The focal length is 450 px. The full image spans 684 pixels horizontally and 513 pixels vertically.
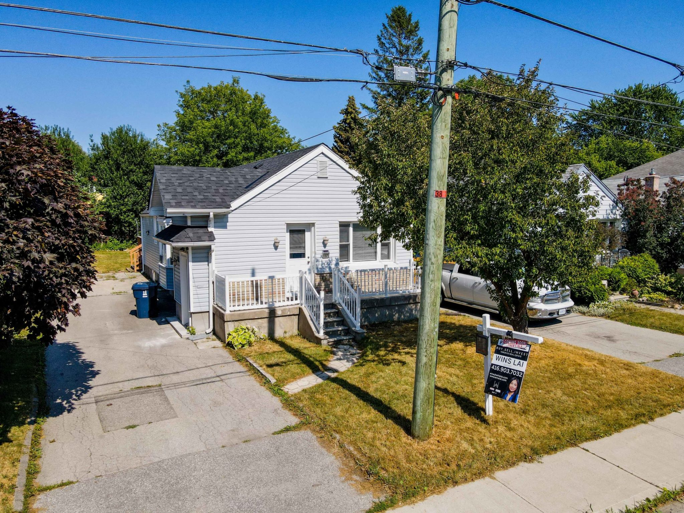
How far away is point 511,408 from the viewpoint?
7516mm

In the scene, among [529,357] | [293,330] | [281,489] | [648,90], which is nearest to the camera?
[281,489]

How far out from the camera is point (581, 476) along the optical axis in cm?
567

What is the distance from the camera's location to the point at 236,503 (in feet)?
17.0

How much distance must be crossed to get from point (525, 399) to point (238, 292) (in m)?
7.24

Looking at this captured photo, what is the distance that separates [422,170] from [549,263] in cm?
286

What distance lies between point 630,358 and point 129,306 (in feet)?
49.4

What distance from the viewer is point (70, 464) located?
19.7 feet

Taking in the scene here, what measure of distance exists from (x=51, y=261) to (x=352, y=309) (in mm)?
7203

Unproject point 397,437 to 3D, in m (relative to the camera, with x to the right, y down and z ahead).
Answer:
(0.81, 2.61, 6.56)

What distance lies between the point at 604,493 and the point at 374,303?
7.87 metres

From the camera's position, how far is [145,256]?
22375mm

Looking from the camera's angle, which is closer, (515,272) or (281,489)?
(281,489)

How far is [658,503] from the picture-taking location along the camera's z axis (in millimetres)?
5191

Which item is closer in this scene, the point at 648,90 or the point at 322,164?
the point at 322,164

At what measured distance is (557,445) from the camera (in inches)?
251

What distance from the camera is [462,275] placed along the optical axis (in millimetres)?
14719

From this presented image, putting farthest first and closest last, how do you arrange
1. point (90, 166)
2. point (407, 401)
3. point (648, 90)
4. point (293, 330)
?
point (648, 90) > point (90, 166) > point (293, 330) > point (407, 401)

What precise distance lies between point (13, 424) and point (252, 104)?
38.3 metres

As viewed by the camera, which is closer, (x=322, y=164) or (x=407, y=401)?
(x=407, y=401)

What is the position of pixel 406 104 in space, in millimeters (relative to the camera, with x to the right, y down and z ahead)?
(1356, -3186, 9523)

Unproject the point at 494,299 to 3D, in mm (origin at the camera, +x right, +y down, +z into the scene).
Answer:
(3355, 954, 10008)

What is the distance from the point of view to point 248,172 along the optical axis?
15094 mm
